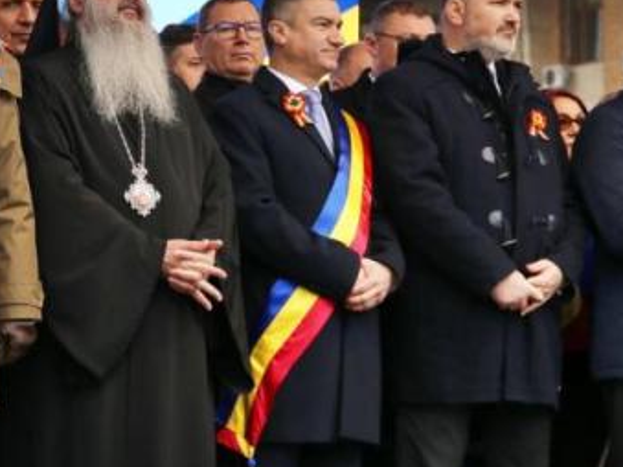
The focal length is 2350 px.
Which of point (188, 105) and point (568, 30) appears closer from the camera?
point (188, 105)

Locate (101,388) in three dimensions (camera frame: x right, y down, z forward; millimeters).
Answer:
(-504, 374, 5660)

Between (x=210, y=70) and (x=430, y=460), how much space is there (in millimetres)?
1450

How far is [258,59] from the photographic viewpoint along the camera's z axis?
7092mm

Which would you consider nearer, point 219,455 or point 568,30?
point 219,455

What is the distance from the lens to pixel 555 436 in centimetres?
754

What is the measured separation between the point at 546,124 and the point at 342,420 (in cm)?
113

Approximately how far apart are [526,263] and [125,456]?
1.38 m

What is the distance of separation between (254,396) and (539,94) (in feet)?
4.33

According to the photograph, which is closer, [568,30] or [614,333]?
[614,333]

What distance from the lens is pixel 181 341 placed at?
5.79 m

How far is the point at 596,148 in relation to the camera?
6.78 meters

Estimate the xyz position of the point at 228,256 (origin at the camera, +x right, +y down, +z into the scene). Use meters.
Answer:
(-0.21, 0.06, 5.92)

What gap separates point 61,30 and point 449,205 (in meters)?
1.14

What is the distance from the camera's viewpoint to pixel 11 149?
18.3ft

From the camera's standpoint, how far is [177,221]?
19.2 feet

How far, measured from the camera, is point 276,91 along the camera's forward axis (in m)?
6.44

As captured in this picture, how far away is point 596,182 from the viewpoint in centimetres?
672

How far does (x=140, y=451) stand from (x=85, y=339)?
1.02 feet

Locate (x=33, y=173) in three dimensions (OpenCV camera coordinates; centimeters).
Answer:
(-68, -15, 575)

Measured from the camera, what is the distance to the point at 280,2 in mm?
6521
